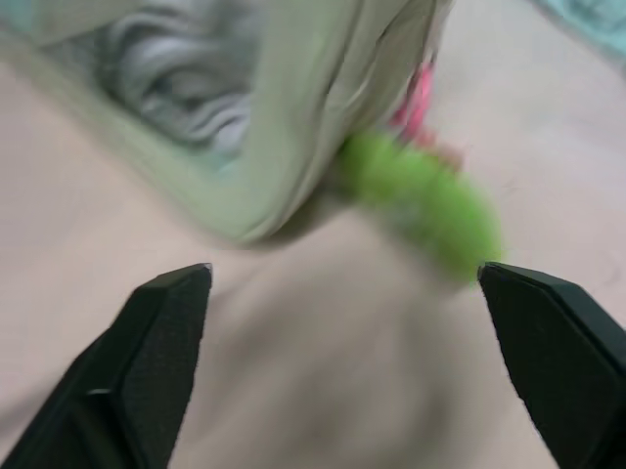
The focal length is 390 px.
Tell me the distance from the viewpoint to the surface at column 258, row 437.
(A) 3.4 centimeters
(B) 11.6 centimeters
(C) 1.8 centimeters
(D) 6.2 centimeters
B
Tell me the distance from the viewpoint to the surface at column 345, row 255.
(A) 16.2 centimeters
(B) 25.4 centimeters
A
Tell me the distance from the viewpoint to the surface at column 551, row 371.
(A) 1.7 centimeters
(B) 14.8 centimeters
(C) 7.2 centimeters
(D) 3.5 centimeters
C
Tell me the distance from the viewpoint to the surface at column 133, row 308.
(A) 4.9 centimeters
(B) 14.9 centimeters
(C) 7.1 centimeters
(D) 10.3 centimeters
C
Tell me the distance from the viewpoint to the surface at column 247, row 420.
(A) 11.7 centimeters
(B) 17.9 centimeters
A
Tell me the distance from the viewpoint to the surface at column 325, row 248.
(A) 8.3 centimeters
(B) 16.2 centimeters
B
